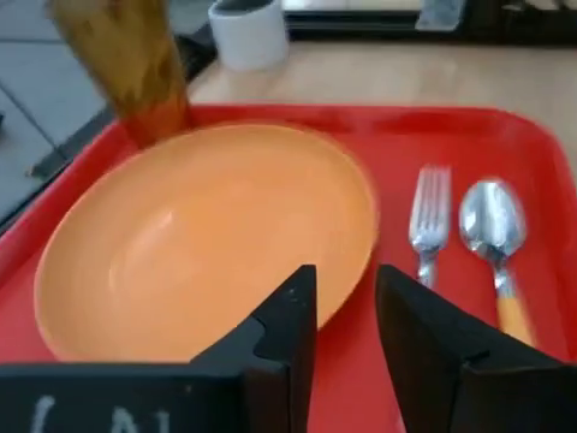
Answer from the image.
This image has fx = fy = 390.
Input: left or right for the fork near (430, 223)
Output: Right
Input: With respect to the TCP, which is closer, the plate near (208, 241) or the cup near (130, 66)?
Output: The plate
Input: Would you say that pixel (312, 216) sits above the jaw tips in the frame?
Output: Yes
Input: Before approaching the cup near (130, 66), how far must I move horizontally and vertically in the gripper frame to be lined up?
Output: 6.4 inches left; 2.6 inches up
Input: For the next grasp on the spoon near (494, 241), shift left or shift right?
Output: Right
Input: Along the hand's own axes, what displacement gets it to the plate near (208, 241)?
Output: 3.7 inches left; 2.8 inches down; 8.0 inches forward
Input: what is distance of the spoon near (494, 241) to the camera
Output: 10.6 inches
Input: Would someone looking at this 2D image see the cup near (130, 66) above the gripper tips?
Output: Yes
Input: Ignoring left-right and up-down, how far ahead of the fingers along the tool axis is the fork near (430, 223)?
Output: 7.2 inches
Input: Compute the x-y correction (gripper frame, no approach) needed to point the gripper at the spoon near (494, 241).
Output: 4.7 inches right; 2.0 inches down
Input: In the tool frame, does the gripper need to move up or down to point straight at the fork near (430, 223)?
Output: Down
